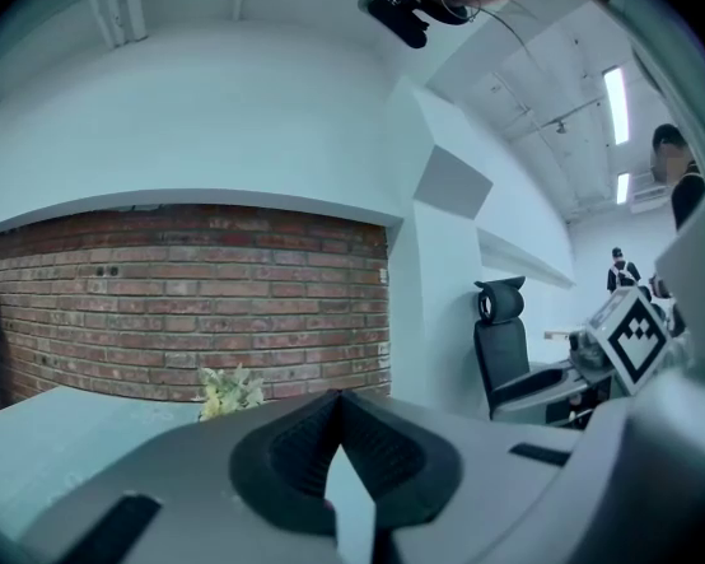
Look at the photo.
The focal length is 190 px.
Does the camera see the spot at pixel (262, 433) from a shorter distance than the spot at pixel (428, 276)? yes
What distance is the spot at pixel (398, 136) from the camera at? 0.731 m
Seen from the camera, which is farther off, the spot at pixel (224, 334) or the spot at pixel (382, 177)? the spot at pixel (382, 177)
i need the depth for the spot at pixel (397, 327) 0.746 m
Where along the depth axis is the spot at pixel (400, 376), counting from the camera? 0.707 m
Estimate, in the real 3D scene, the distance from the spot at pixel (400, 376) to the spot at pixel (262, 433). 0.761 m
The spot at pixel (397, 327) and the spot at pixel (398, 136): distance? 0.820 m
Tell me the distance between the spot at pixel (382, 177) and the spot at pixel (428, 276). 0.431 m
